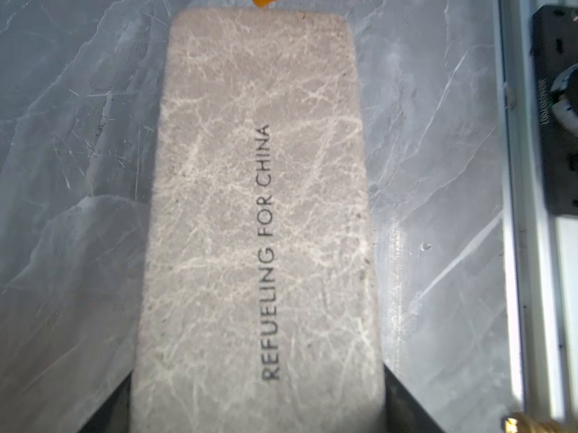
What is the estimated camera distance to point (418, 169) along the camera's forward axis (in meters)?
0.264

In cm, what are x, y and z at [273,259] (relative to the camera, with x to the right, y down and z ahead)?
(-0.5, 1.1, 7.9)

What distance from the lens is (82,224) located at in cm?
22.4

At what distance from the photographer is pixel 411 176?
0.262 metres

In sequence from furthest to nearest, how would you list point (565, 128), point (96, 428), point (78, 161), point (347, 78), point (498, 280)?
point (565, 128) > point (498, 280) > point (78, 161) > point (347, 78) > point (96, 428)

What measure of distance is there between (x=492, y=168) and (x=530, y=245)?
72mm

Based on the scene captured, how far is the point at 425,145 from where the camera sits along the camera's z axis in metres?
0.269

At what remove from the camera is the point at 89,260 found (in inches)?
8.67

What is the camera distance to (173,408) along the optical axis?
0.065 m

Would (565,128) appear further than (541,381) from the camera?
Yes

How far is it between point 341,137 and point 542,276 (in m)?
0.274

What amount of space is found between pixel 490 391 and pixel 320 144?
10.29 inches

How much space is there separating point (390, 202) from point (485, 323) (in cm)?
12.1

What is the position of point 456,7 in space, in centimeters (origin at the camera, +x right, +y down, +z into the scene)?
(17.3, -20.6, 29.8)

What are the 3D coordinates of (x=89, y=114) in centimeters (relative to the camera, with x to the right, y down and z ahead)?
(-19.0, -9.1, 24.0)

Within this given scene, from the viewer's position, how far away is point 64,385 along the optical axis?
0.204 m

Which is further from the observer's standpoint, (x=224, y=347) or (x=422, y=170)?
(x=422, y=170)

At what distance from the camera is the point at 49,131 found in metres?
0.233

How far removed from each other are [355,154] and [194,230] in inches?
2.22

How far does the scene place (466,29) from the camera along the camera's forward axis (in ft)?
0.967

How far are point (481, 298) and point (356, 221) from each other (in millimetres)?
226

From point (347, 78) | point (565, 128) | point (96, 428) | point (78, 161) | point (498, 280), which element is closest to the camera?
point (96, 428)

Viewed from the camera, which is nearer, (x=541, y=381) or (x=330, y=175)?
(x=330, y=175)
